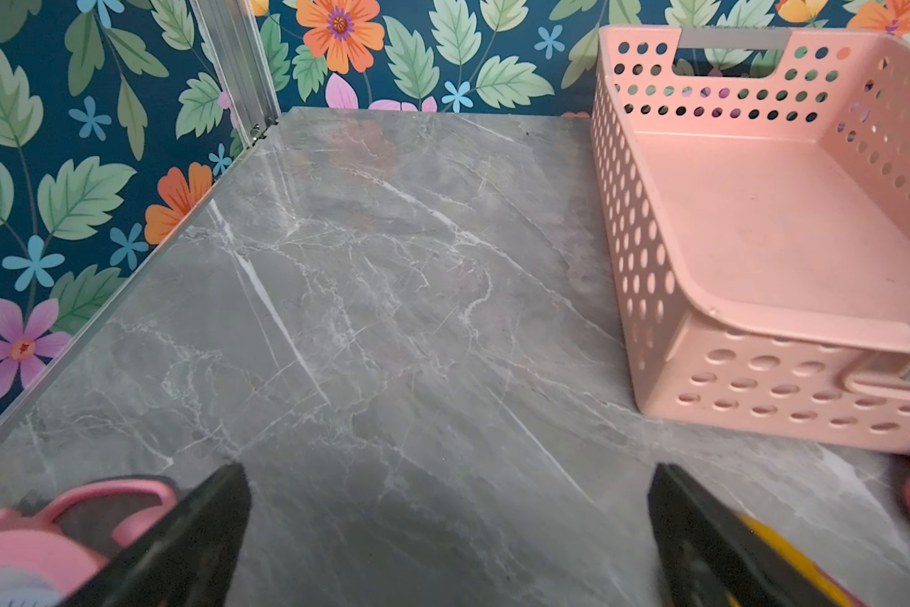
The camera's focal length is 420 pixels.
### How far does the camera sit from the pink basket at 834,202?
Approx. 30.0 cm

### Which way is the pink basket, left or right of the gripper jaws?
Right

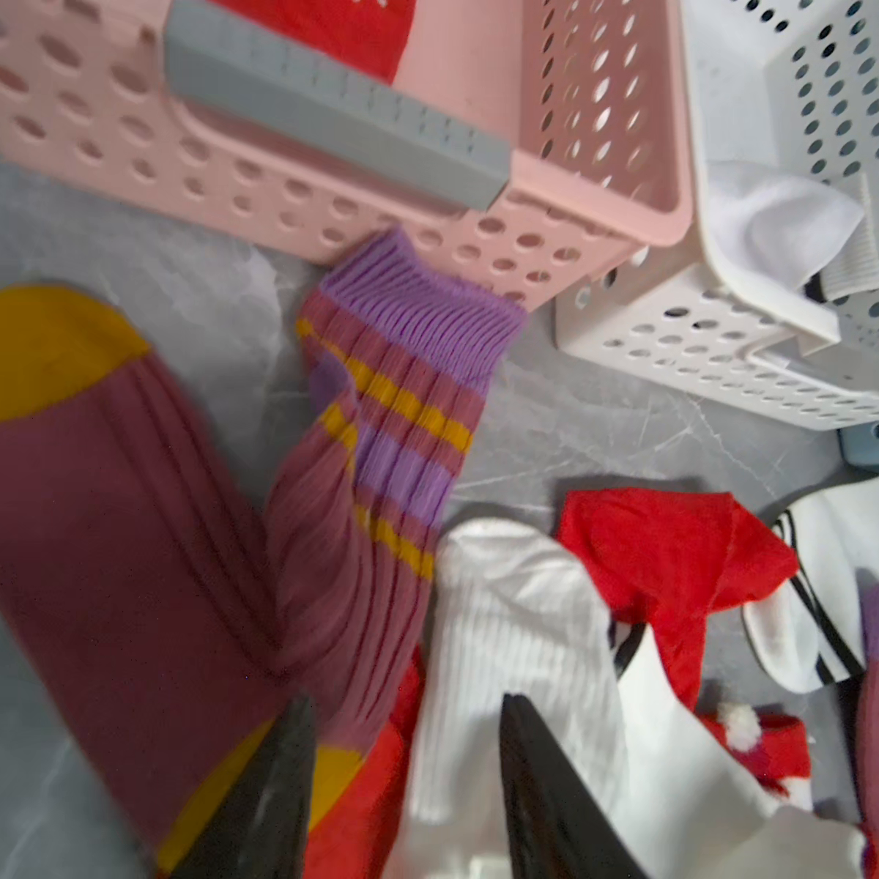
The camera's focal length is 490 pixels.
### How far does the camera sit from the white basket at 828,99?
Approx. 32.0 cm

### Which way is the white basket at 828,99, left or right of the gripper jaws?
Right

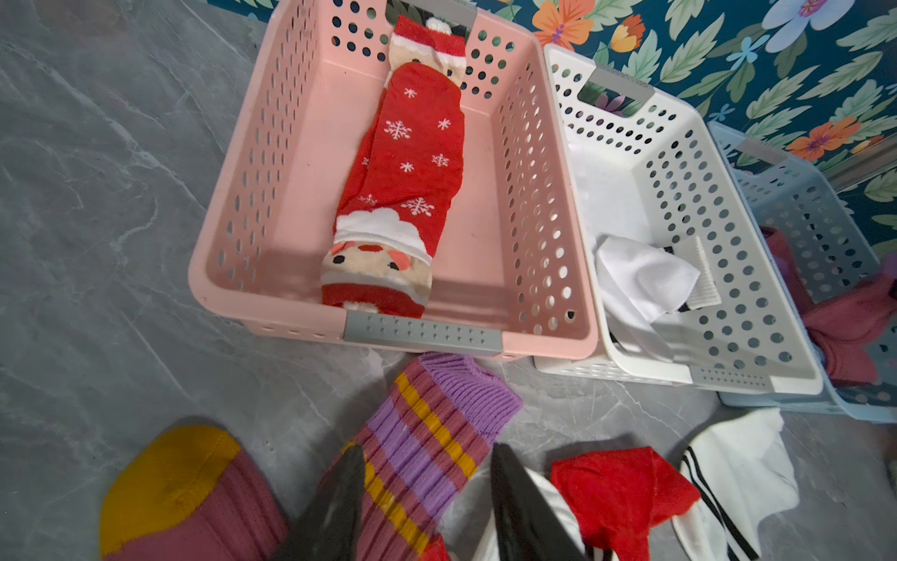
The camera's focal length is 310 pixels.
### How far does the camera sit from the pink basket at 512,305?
Approx. 26.5 cm

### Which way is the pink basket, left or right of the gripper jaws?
Right

